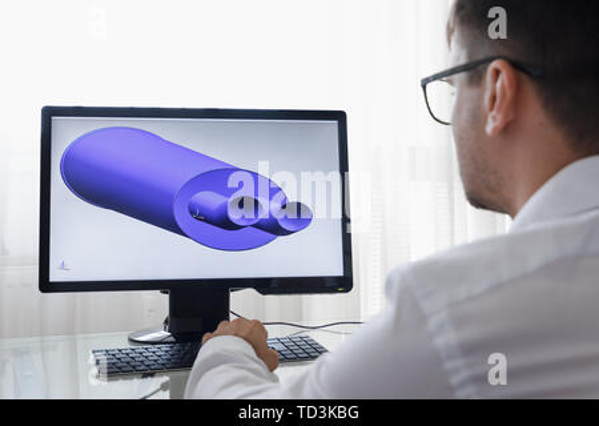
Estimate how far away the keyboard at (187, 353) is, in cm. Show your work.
Endpoints: (94, 363), (327, 349)
True size: about 39.0 cm
Apparent size = sqrt((327 - 94)^2 + (363 - 349)^2) = 233 px
Focal length: about 590 px
Distance from the camera = focal length * true size / apparent size = 590 * 39.0 / 233 = 98.8 cm
